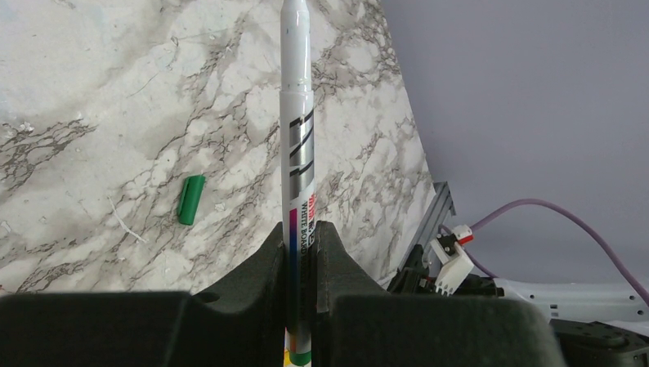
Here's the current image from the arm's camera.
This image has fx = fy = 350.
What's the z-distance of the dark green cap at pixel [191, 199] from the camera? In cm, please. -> ~28.3cm
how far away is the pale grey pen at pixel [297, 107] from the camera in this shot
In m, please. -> ~0.099m
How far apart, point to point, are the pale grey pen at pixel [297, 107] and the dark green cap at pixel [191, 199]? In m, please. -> ~0.212m
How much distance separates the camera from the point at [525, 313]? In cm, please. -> ~3.5cm
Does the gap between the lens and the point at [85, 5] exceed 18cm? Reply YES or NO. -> YES
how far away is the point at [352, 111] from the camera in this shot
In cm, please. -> ~51.7cm
